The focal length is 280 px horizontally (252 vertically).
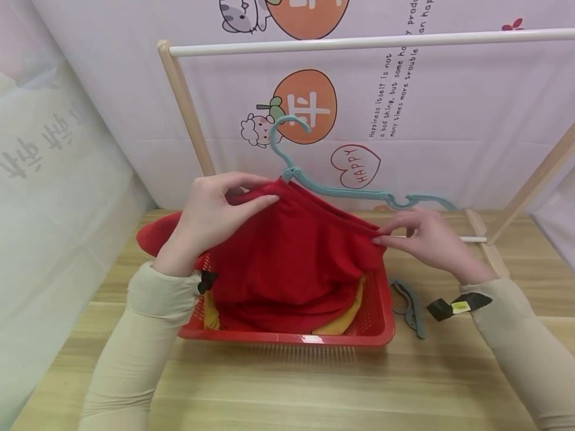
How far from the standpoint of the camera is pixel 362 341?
448 mm

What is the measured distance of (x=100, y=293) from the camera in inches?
24.29

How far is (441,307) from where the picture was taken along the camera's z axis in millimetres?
385

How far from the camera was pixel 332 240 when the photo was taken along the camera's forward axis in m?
0.421

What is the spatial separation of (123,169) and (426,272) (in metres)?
0.760

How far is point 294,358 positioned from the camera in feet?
1.638

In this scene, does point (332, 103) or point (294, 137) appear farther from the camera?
point (294, 137)

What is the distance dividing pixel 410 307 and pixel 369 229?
23.4cm

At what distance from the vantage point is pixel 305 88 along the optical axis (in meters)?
0.518

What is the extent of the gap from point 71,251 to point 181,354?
305 millimetres

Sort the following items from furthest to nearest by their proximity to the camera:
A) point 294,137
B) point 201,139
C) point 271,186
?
point 294,137 → point 201,139 → point 271,186

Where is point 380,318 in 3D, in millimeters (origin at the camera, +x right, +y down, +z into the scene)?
(147, 182, 450)

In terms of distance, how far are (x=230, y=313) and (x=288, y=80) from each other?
0.476 metres

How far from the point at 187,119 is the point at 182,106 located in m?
0.024

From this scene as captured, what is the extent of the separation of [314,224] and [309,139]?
0.280 metres

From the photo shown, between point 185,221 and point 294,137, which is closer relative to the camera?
point 185,221

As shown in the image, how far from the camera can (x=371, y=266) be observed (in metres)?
0.461

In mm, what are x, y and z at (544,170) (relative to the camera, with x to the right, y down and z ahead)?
(445, -87, 492)

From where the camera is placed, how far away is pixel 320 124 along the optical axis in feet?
1.880

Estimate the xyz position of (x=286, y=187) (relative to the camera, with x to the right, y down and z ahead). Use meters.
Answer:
(-0.002, -0.040, 0.361)

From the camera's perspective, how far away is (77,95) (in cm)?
55.3

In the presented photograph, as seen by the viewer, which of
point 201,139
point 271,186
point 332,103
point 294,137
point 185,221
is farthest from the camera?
point 294,137

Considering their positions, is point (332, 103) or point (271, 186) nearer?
point (271, 186)
